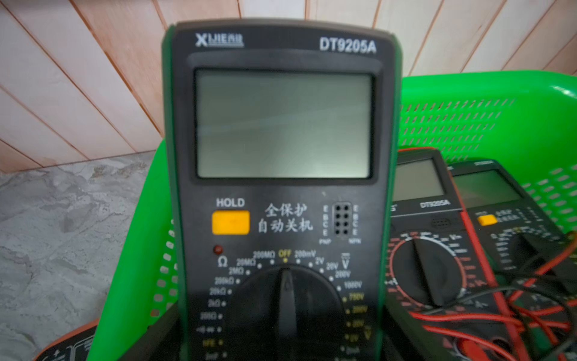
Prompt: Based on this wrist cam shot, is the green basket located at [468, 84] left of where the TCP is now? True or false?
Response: False.

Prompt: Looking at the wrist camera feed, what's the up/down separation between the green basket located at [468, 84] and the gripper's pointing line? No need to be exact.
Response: Up: 8 centimeters.

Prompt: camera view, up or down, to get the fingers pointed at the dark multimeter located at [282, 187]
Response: Up.

